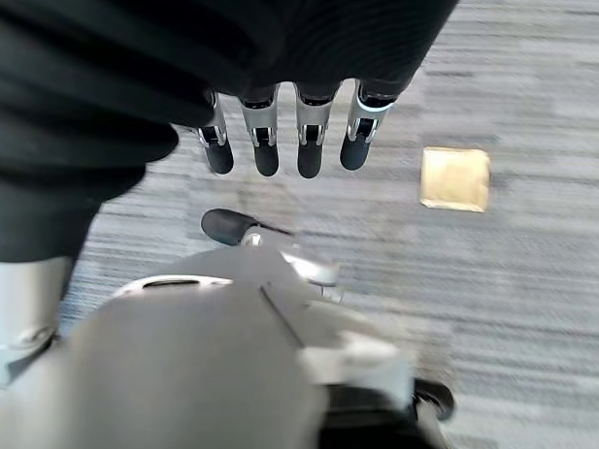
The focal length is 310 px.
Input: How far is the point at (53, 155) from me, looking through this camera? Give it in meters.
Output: Around 0.063 m.
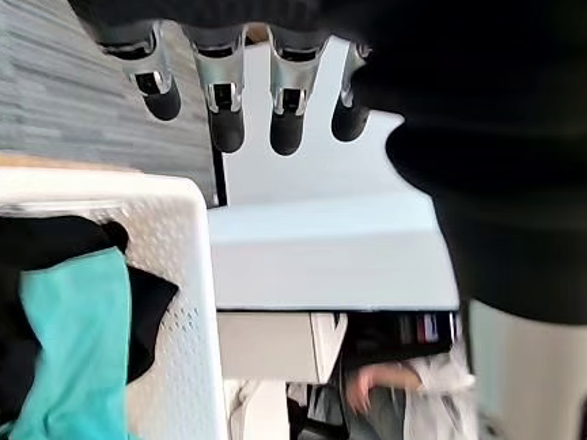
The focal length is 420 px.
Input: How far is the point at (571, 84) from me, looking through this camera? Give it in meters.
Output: Around 0.050 m.
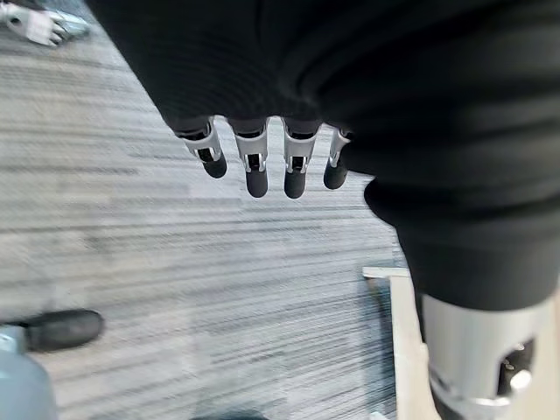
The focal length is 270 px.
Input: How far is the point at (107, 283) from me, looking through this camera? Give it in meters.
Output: Around 0.461 m.
